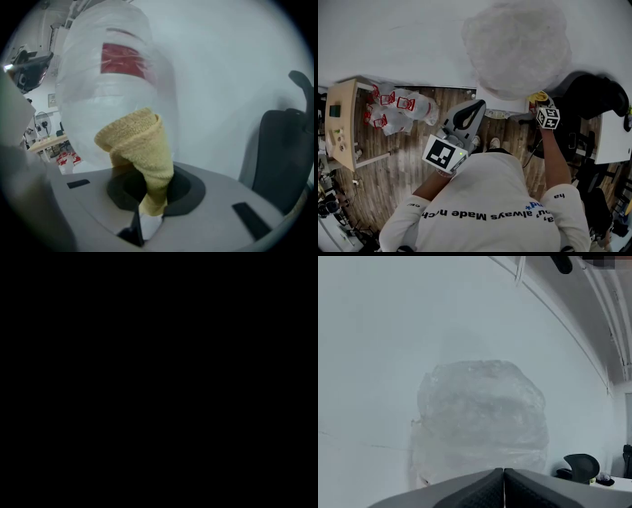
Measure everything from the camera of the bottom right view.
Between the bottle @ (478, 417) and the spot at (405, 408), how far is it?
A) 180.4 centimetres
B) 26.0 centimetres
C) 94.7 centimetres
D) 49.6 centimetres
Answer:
B
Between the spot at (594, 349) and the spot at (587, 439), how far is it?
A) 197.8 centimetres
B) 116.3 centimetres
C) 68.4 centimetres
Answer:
B
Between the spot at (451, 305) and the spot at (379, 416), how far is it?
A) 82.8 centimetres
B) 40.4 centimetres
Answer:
B
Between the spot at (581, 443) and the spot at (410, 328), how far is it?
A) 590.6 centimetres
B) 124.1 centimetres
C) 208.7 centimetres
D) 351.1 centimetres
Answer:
B
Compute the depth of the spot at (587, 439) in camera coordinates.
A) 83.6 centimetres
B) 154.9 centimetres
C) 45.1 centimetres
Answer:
A
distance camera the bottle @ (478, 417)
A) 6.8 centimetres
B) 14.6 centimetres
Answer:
B
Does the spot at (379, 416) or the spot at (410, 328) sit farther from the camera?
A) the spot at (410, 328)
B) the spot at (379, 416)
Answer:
A
